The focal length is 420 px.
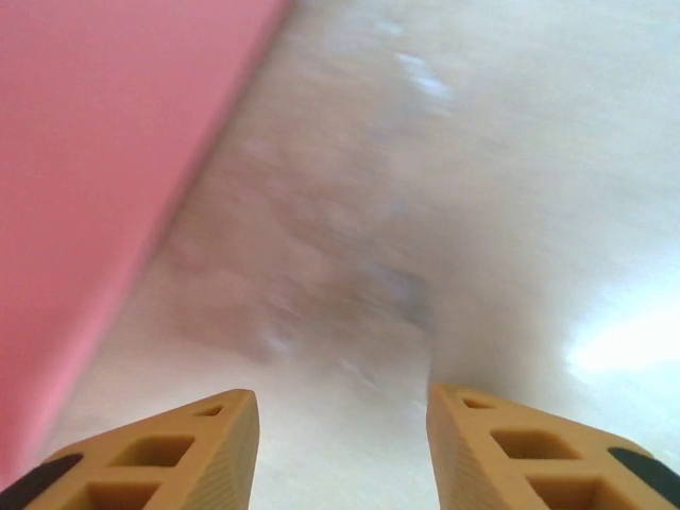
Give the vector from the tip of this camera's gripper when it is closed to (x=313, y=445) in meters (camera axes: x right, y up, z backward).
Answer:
(-0.007, -0.019, -0.019)

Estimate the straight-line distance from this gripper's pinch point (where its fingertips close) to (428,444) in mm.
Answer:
23

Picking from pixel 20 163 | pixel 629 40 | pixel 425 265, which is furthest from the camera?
pixel 20 163

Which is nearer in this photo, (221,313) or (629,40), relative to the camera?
(629,40)

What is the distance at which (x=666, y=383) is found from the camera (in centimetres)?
8.3

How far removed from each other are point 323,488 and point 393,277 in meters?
0.068

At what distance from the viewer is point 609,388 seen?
0.283ft

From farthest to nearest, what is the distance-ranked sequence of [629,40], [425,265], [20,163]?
[20,163], [425,265], [629,40]

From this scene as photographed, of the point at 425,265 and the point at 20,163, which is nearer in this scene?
the point at 425,265

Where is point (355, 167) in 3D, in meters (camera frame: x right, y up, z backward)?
(0.004, 0.018, -0.087)

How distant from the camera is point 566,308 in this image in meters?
0.084

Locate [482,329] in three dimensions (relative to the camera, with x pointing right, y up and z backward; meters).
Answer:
(0.032, -0.017, -0.090)

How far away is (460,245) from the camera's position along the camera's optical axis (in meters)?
0.086

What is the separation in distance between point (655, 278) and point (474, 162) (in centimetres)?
4.1

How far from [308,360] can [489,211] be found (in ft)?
0.185

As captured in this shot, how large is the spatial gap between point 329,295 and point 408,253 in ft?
0.070

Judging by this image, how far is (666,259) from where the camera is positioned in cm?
7.7

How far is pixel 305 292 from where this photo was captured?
99 millimetres

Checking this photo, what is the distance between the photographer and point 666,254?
7.6 centimetres

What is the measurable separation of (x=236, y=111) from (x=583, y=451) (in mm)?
90

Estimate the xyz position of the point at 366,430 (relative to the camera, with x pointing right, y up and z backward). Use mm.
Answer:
(8, -46, -107)

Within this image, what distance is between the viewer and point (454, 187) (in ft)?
0.273

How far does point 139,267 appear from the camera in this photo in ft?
0.364

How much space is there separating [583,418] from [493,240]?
0.148 ft

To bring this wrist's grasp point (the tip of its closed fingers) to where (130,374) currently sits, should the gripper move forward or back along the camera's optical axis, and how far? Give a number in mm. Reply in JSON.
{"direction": "forward", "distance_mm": 30}

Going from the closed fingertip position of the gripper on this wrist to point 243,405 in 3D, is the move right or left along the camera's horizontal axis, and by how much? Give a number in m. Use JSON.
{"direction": "left", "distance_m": 0.019}

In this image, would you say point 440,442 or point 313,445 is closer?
point 440,442
